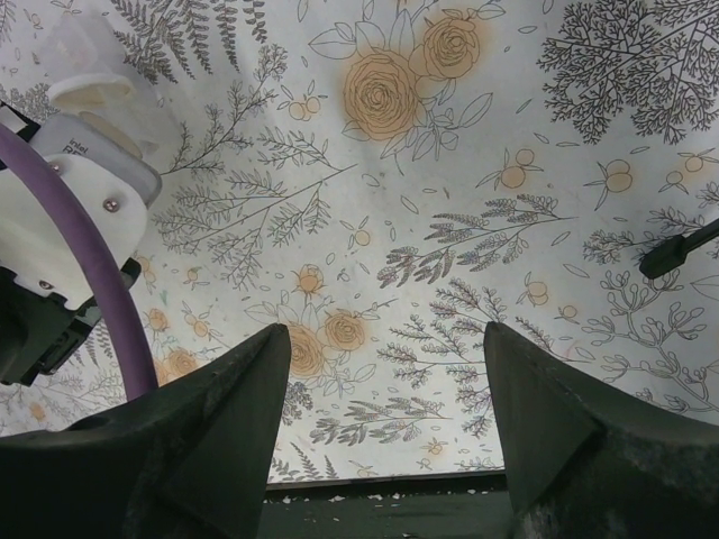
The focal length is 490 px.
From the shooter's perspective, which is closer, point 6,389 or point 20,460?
point 20,460

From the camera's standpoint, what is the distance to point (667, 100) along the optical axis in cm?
19.8

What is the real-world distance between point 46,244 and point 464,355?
209 millimetres

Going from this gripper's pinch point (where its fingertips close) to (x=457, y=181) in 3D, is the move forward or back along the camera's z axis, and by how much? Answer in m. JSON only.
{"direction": "forward", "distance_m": 0.097}

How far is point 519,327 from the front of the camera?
26.1 cm

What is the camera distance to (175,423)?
0.078m

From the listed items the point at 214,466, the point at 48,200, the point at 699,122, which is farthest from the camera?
the point at 699,122

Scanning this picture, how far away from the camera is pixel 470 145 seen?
237 mm

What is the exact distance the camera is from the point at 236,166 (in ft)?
0.963

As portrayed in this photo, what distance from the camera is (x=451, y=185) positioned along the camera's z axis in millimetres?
248

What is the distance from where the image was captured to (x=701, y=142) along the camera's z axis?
19.8cm

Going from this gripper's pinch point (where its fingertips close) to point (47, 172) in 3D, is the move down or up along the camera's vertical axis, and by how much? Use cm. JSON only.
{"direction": "up", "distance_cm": 4.5}

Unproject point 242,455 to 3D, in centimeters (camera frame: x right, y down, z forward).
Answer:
(-2.5, 4.0, 10.5)

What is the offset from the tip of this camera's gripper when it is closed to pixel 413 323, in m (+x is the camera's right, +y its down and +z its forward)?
(0.024, 0.012, 0.137)

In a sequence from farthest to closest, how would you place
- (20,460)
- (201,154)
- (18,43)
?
1. (18,43)
2. (201,154)
3. (20,460)

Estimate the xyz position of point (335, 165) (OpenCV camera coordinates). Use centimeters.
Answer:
(-1.3, -5.7, 26.8)

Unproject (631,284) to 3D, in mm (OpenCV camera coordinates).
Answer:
(134, 7, 230)

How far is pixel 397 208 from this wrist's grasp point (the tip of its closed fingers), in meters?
0.127

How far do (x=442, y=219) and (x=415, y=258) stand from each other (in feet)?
0.092

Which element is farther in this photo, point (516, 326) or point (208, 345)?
point (208, 345)

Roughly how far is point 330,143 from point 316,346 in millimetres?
132

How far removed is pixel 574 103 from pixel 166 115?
0.229 meters

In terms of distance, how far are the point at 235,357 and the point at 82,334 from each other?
0.575 ft

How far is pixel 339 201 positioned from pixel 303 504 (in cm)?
25.3

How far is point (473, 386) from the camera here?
28.6cm

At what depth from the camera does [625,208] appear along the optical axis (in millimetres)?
219

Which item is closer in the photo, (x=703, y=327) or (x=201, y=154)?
(x=703, y=327)
